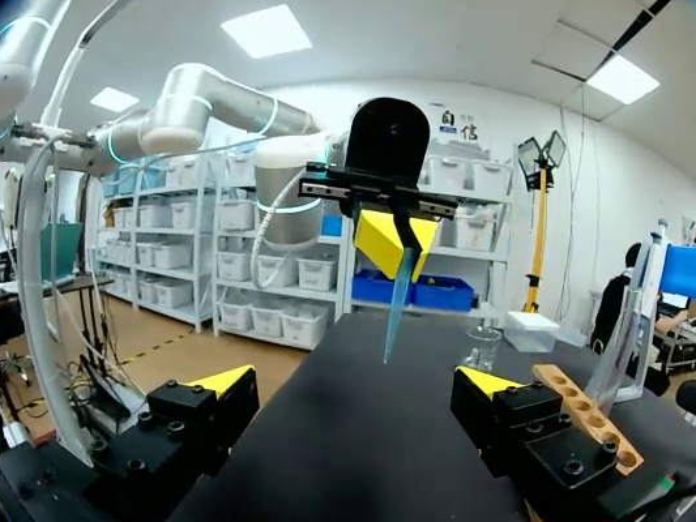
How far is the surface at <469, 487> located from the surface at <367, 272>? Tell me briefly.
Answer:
That's roughly 2.15 m.
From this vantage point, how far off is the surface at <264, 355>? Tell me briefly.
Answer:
Roughly 1.99 m from the viewpoint.
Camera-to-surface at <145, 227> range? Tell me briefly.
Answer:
2.39 m.
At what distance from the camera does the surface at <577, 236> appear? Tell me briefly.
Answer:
1.95 m from the camera.
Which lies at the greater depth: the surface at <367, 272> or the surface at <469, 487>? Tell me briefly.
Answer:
The surface at <367, 272>, it's more distant.
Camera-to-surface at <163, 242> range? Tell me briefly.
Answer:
2.58 m.
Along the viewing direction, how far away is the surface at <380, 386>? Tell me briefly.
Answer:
The surface at <380, 386> sits about 0.38 m away.
